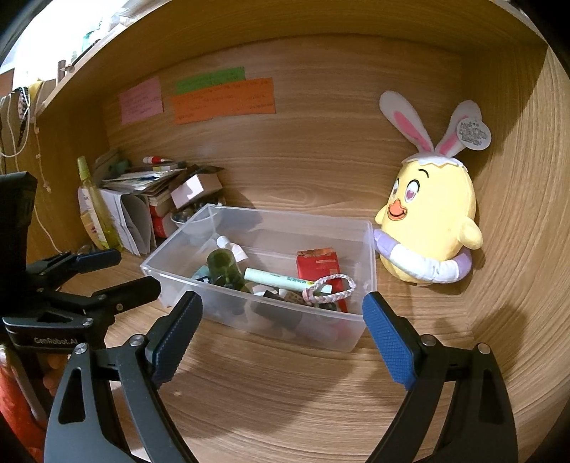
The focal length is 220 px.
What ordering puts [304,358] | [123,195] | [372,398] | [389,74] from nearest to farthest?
1. [372,398]
2. [304,358]
3. [389,74]
4. [123,195]

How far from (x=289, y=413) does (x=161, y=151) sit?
512mm

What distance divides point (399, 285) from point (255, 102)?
1.203 feet

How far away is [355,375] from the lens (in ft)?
0.597

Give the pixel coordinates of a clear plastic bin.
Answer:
[371,256]

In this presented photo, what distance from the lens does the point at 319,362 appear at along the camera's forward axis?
20.1 cm

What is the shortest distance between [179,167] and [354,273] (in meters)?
0.381

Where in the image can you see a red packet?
(317, 265)

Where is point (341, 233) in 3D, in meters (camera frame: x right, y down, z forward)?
(0.086, -0.003, 0.307)

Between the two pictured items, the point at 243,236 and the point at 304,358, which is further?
the point at 243,236

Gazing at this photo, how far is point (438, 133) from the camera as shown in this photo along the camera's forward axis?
0.851 ft

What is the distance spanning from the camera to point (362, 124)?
29.8 cm

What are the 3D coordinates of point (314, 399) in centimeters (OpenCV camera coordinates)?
(3.2, 15.7, 16.6)

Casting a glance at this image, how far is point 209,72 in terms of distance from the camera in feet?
0.972

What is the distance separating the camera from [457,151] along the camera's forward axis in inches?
7.96

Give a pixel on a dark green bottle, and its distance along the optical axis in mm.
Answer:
(224, 265), 265 mm

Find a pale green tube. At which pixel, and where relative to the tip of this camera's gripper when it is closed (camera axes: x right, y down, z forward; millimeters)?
(278, 280), offset (-5, 17, 131)

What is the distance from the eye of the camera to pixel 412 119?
0.241 meters

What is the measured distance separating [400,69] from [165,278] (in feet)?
1.413

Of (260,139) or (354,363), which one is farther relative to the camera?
(260,139)

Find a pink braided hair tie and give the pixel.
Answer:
(330, 289)

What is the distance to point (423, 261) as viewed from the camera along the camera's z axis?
0.201 meters
